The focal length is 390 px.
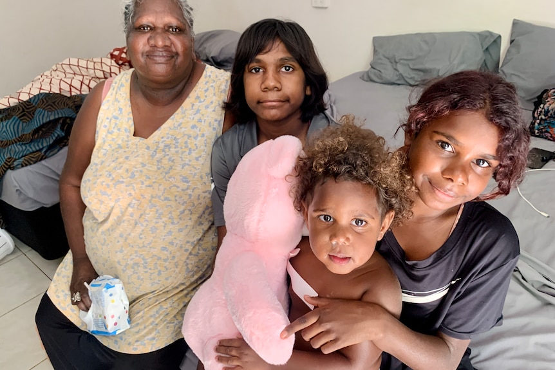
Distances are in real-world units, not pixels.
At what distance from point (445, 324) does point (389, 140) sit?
3.35 ft

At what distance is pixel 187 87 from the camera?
4.18 feet

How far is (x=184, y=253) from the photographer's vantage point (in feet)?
3.87

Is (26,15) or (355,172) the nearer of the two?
(355,172)

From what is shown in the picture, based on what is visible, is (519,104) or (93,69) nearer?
(519,104)

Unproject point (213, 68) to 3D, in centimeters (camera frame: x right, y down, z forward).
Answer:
(-22, -39, 131)

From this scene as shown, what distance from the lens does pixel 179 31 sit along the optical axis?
1212 mm

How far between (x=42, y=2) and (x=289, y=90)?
8.09ft

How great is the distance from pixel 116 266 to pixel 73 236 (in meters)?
0.27

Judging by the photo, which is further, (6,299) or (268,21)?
(6,299)

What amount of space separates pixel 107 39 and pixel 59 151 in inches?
63.6

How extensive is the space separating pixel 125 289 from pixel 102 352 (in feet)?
0.66

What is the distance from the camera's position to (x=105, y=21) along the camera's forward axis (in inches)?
119

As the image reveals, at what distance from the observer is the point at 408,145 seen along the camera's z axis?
818 mm

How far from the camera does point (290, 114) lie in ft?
3.54

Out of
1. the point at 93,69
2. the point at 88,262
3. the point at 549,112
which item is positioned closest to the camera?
the point at 88,262

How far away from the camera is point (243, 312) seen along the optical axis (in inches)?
28.9

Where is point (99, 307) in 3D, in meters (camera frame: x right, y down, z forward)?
(-0.49, 0.34, 1.07)

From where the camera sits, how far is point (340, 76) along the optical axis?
2.67 meters

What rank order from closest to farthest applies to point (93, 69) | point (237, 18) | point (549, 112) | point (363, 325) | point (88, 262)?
point (363, 325) < point (88, 262) < point (549, 112) < point (93, 69) < point (237, 18)

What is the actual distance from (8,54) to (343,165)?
2748 millimetres

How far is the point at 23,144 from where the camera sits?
1.78 meters

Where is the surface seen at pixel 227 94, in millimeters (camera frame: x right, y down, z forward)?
(-159, -289, 1234)
